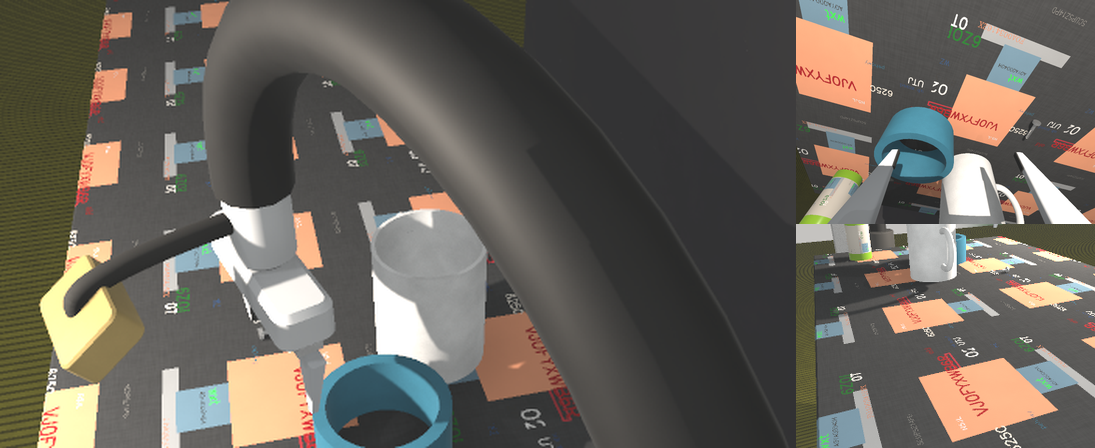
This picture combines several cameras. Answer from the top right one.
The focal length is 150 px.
Input: Forward gap along the gripper's axis between gripper tips and the bolt?
Output: Around 6.2 cm.
Input: Please estimate the fingertips' distance from the mug.
Output: Around 9.2 cm.
Input: Which way should the end effector shift to line up with the bolt, left or right?
Output: Right.
Input: In this wrist-cam shot, is the roll of tape on the left or the right side of the fingers?
Output: Left.
Input: Tell me the sideways offset of the bottle relative to the end effector.
Output: 18.9 cm to the left.
Input: what's the forward distance to the roll of tape from the fingertips along the approach axis
Output: Around 5.6 cm.
